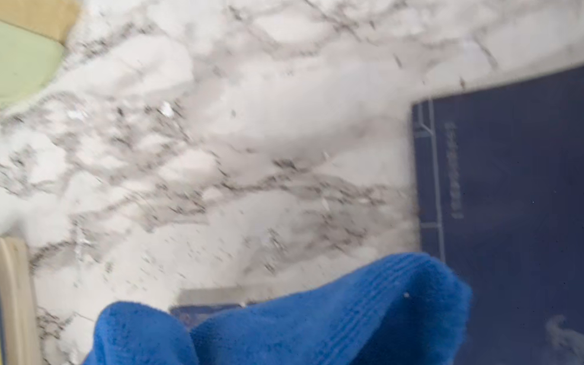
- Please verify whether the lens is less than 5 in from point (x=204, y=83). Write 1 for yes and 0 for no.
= 0
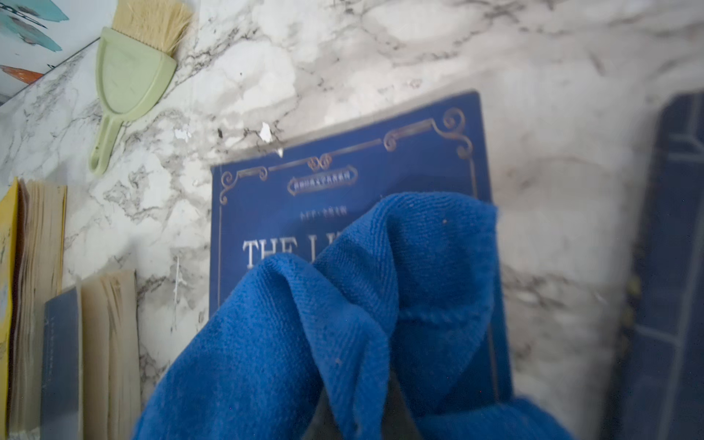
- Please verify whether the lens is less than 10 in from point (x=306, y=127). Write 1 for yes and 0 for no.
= 1
